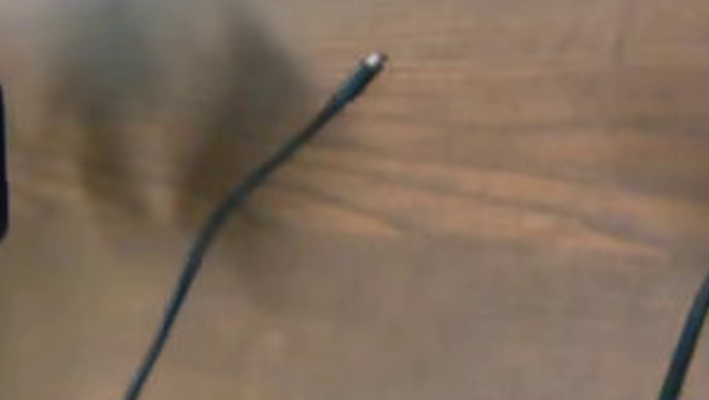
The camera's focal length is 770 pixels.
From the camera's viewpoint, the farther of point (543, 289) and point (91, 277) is point (91, 277).
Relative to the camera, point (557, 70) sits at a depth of 33.6cm.
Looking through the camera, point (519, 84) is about 34.3cm away.
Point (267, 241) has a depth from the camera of 37.6cm.
